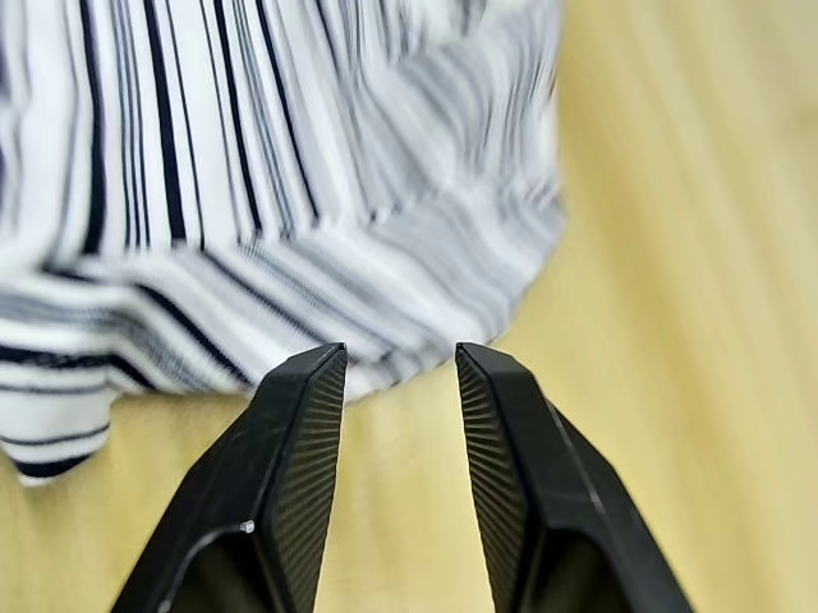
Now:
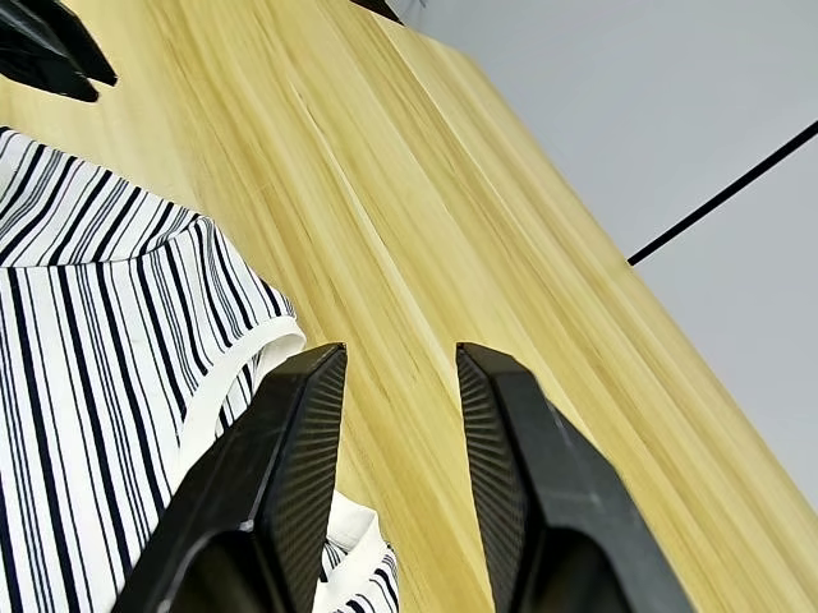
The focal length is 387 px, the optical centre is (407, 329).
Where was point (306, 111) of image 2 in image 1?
out of view
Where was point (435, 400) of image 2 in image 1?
[664, 157]
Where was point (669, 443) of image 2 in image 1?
out of view
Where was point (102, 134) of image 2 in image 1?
out of view
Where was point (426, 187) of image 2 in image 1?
out of view
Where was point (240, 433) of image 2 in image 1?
on the gripper
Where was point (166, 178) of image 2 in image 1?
out of view
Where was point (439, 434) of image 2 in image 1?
[667, 196]
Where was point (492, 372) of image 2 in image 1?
on the gripper
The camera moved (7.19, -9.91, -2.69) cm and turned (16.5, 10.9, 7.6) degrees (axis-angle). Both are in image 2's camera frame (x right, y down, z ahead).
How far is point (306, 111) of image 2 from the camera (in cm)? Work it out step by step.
Same point in image 1: out of view, so can't triangulate
Estimated depth ≈ 41.4 cm
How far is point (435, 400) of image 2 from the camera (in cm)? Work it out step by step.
Same point in image 1: (664, 157)
Lens distortion: small
With the camera's turn undone = (664, 157) rotated by (-16.5, -10.9, -7.6) degrees = (540, 265)
Shift in y = 265 - 400 = -135 px
Pixels from centre = 265 - 329 = -64 px
Depth = (focal length · move down - pixels from centre · move ahead) / shift = (387 · (-9.91) - (-64) · (-2.69)) / (-135) = (-3835.17 - 172.16) / (-135) = -4007.33 / (-135) = 29.7 cm
